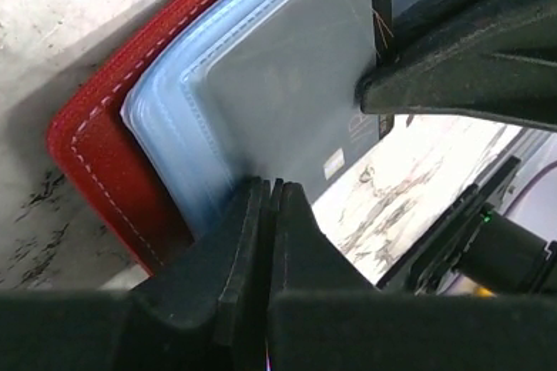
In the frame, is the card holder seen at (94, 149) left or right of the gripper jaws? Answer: Left
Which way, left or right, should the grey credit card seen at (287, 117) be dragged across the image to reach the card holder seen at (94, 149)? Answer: Left
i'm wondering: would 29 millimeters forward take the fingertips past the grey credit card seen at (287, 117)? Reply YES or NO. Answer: YES
